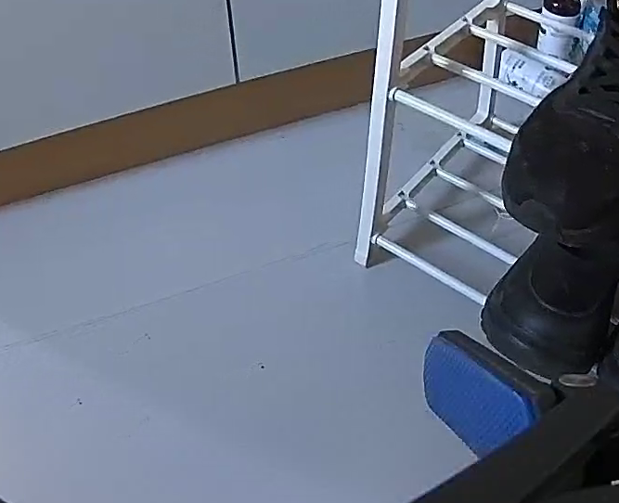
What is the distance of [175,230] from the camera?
77.2cm

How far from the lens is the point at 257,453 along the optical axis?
591 millimetres

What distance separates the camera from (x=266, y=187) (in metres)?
0.82

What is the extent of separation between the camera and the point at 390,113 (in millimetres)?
610

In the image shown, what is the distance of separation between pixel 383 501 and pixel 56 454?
0.29 meters

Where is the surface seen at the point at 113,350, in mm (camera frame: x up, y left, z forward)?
(-101, 192, 662)

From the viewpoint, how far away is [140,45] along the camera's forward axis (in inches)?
28.16

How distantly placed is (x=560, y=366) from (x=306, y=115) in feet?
1.61

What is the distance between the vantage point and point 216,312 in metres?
0.70

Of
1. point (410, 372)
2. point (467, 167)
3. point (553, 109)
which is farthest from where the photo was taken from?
point (467, 167)

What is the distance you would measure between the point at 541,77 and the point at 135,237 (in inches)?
22.56

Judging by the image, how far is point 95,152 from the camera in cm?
79.4

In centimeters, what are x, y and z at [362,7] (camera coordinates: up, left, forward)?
(29.3, -6.9, 79.8)

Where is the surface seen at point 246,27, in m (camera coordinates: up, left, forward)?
(0.255, 0.069, 0.754)

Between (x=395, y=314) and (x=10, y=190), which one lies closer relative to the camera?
(x=395, y=314)

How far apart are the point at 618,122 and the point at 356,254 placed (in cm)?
34.3

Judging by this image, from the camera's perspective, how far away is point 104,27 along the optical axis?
682 mm

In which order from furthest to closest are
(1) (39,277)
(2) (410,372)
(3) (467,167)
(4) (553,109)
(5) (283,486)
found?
1. (3) (467,167)
2. (1) (39,277)
3. (2) (410,372)
4. (5) (283,486)
5. (4) (553,109)

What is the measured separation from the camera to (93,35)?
0.68 metres

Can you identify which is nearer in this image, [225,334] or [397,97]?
[397,97]

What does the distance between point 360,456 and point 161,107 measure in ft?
1.51

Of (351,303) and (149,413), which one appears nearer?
(149,413)

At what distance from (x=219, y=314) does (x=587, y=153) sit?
1.314 feet
